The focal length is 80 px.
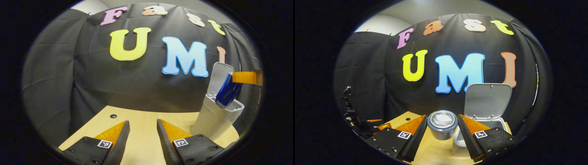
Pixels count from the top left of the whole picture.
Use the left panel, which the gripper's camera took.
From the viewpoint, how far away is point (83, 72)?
65.1cm

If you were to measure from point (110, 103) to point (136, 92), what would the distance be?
11.93 inches

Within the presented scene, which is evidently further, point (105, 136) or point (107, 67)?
point (107, 67)

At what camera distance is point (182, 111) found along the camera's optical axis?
0.649 metres

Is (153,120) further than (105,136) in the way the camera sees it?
Yes

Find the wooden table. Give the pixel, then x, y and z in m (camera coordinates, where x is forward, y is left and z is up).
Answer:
[141,147], at (0.310, 0.018, -0.400)

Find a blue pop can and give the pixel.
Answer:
(228, 92)

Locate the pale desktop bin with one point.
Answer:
(211,120)

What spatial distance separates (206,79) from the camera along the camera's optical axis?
0.537 metres

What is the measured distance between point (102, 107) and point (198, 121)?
0.843m

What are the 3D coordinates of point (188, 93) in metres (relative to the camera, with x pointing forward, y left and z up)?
(0.601, -0.350, -0.103)

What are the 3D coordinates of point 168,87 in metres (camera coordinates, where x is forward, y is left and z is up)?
(0.609, -0.170, -0.046)

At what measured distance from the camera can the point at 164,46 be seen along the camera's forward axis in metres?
0.553

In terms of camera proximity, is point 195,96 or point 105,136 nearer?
point 105,136

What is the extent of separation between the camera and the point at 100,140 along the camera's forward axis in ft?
0.208

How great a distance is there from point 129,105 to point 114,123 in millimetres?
229

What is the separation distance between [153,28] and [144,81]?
0.504 meters

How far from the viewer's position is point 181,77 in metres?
0.580

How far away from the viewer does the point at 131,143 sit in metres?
0.330

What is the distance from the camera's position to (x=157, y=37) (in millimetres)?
540
